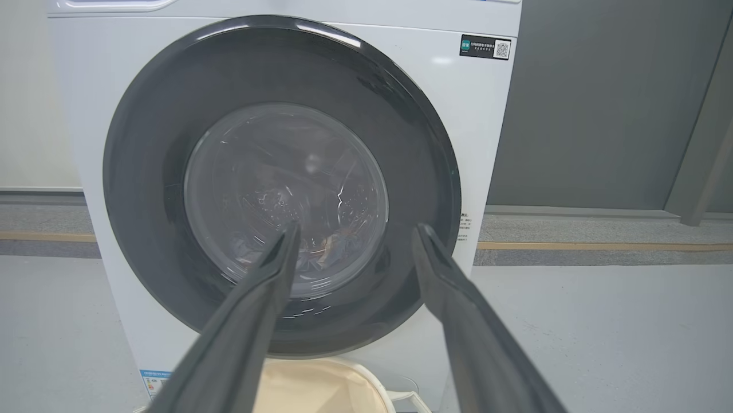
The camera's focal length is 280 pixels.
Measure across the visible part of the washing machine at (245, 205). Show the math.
Real span ≈ 59.7 cm
Edge pixels: (88, 205), (484, 205)
Apparent span = 484 − 88 = 396 px
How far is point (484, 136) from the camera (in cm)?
40.4
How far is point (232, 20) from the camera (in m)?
0.320
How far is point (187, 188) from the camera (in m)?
0.412
